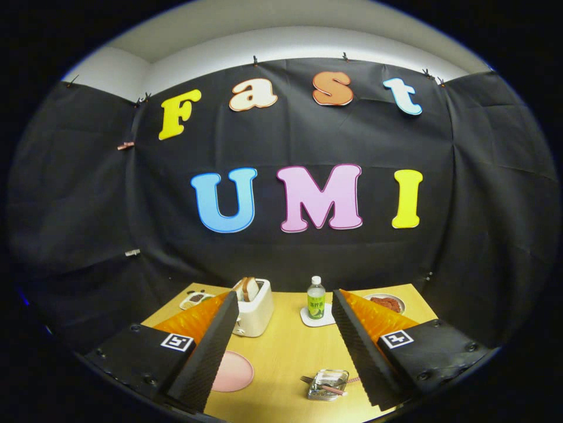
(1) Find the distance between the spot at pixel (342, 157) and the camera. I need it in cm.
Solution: About 77.0 centimetres.
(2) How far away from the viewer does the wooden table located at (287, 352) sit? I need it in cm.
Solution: About 43.2 centimetres.
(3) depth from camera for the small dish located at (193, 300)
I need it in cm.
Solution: About 75.8 centimetres.
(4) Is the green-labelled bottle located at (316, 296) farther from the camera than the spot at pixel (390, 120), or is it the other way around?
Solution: The spot at pixel (390, 120).
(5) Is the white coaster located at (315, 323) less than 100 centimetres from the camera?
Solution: Yep.
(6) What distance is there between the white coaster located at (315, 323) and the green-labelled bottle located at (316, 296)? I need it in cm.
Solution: About 13.7 centimetres.
